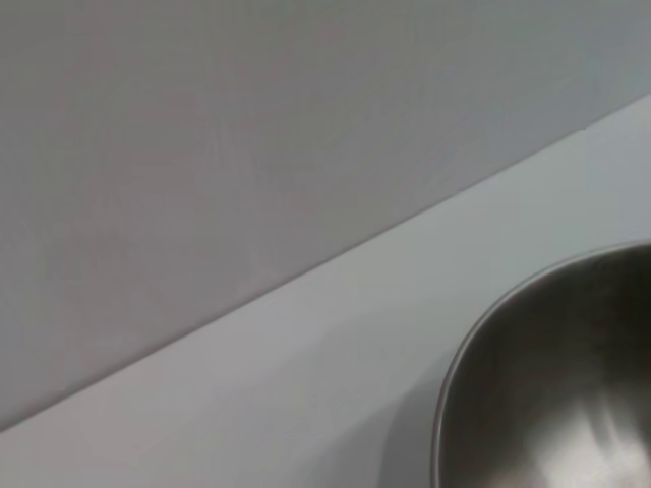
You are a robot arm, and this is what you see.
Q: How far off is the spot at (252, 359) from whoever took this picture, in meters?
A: The distance from the camera to the spot at (252, 359) is 0.377 meters.
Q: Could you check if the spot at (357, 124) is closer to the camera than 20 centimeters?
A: No.
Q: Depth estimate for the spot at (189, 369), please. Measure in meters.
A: In this image, the depth of the spot at (189, 369) is roughly 0.376 meters.
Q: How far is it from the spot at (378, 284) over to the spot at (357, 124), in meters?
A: The direct distance between the spot at (378, 284) and the spot at (357, 124) works out to 0.106 meters.
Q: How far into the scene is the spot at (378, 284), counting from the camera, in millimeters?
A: The range from the camera to the spot at (378, 284) is 403 millimeters.
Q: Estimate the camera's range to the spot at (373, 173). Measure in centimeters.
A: The camera sees the spot at (373, 173) at a depth of 39.2 centimeters.
